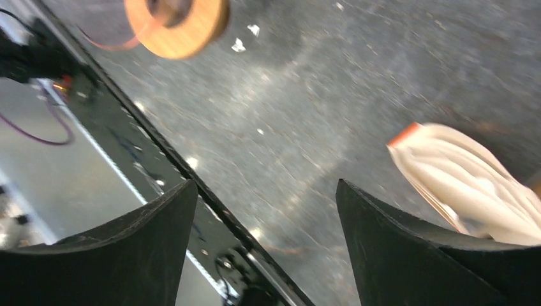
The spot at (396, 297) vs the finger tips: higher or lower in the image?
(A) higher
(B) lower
(B)
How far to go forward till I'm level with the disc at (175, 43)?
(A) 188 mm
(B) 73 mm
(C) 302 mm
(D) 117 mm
(A)
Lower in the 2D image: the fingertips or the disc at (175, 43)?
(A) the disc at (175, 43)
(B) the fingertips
(B)
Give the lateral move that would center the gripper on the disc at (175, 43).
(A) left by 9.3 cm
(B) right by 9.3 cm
(A)
